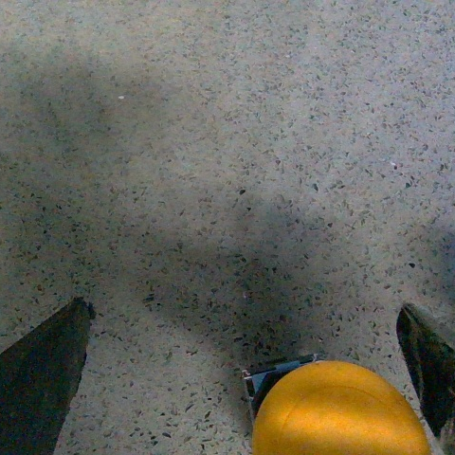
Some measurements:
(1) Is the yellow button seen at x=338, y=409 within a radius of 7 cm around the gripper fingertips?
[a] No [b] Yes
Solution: [b] Yes
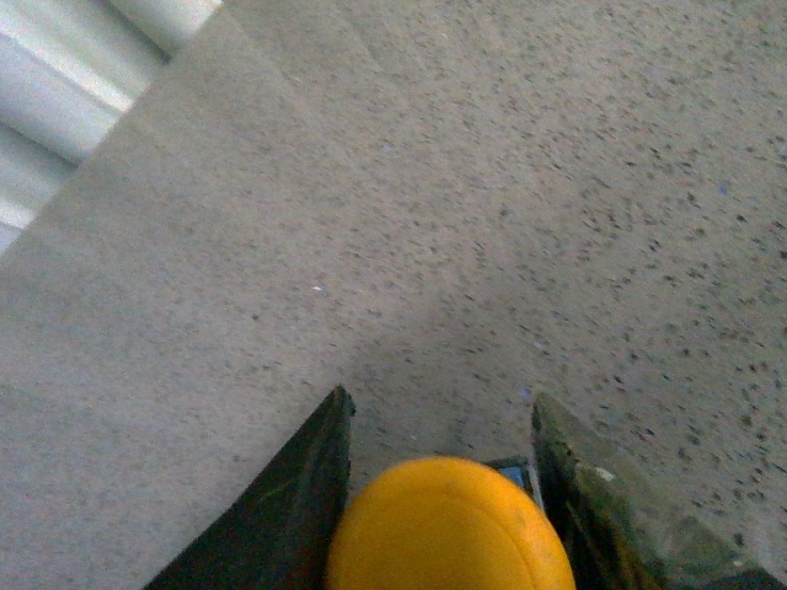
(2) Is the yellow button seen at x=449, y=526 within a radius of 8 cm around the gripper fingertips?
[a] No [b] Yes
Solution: [b] Yes
